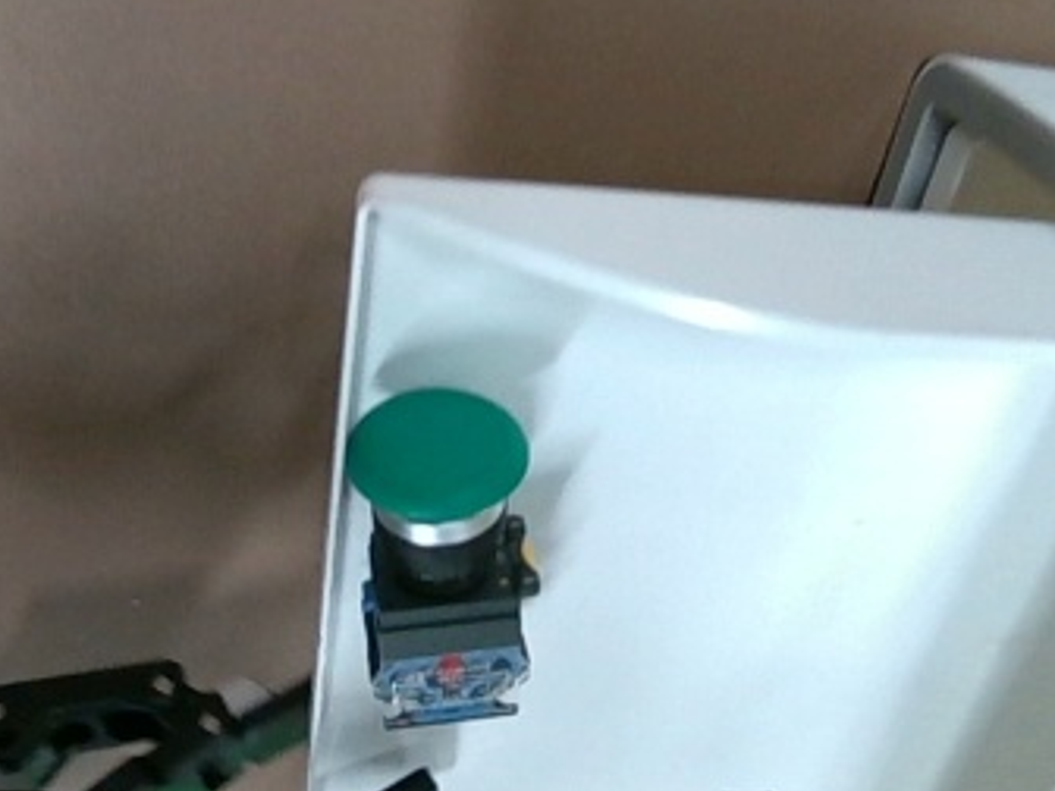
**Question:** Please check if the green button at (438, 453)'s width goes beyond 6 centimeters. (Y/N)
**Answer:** N.

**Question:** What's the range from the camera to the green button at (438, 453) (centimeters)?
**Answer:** 25.3

